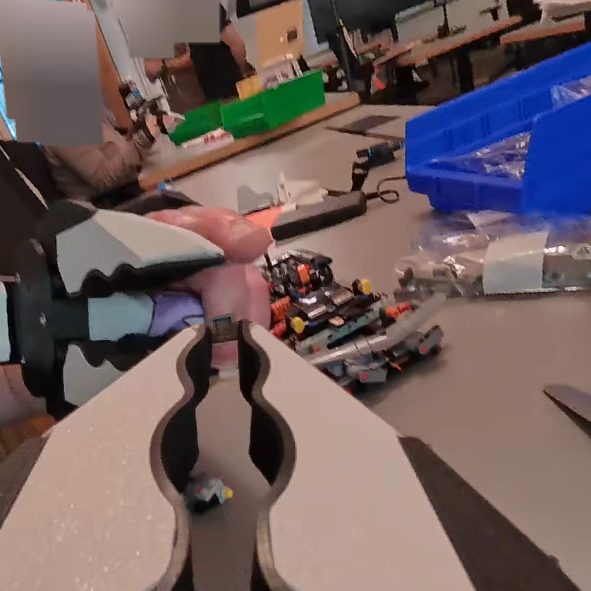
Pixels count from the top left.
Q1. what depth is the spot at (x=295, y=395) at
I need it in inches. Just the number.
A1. 4.1

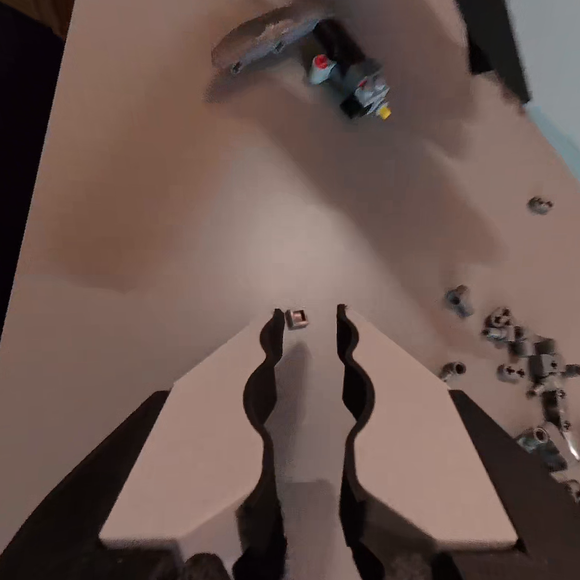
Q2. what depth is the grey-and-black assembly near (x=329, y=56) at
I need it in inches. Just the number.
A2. 8.0

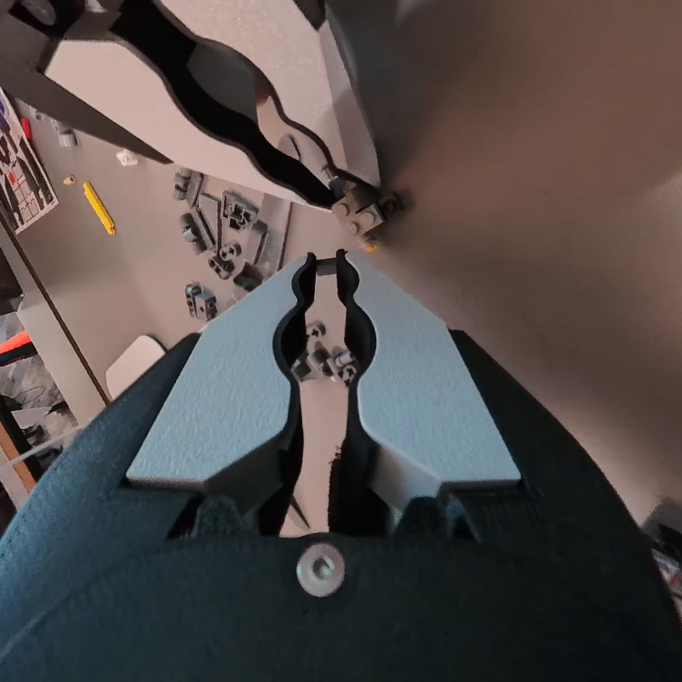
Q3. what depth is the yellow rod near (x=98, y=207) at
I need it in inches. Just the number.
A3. 11.1

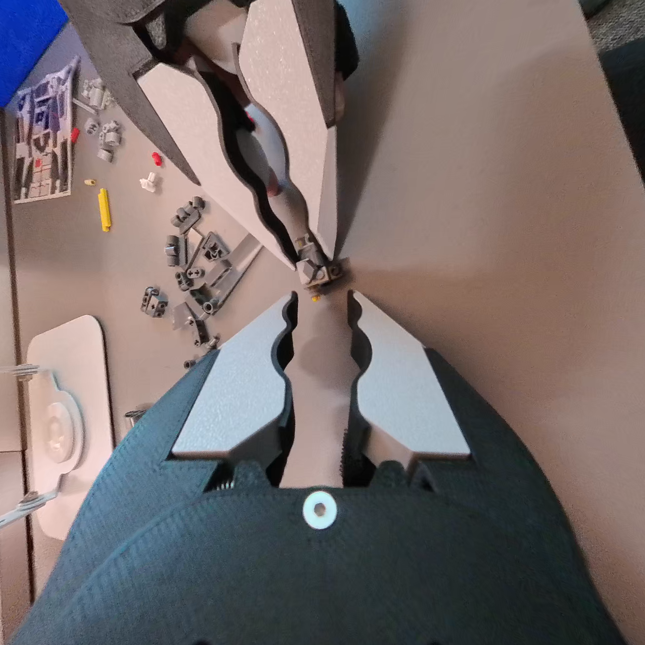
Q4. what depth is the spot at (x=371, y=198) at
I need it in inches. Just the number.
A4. 6.1

